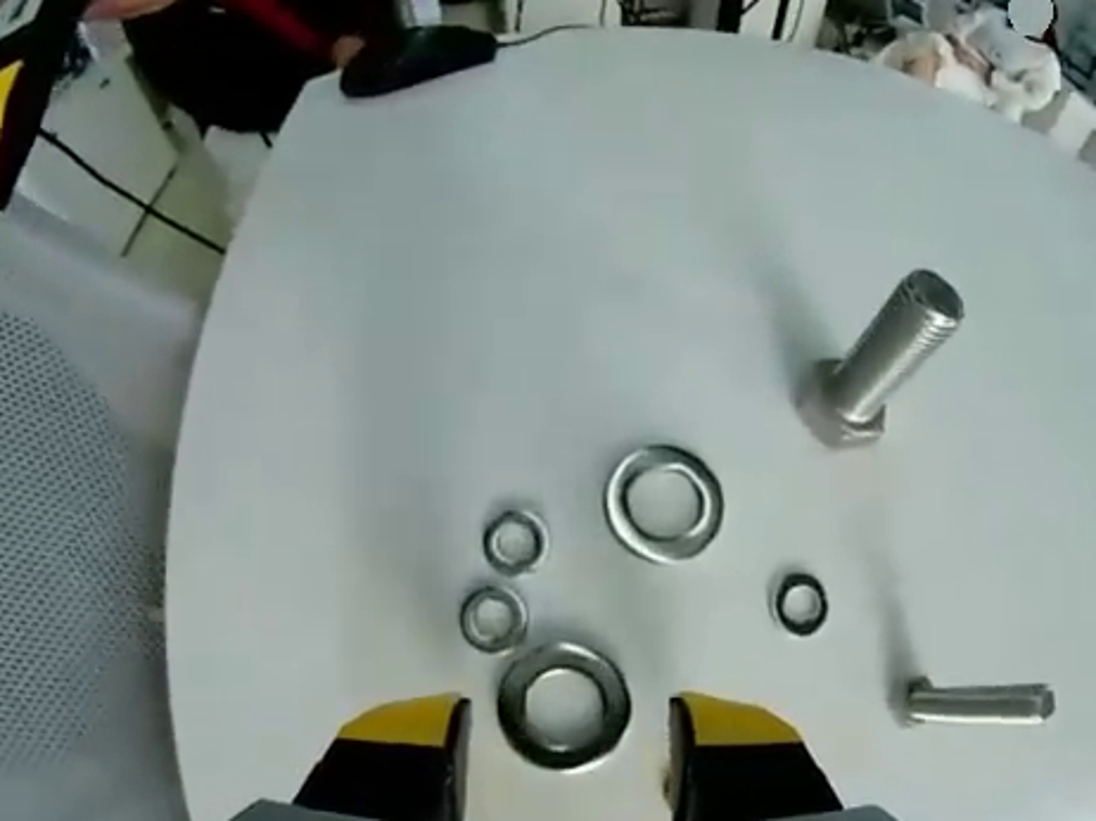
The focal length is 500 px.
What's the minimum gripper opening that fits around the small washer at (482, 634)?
1.9 centimetres
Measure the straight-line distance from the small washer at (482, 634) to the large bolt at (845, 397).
13.1 centimetres
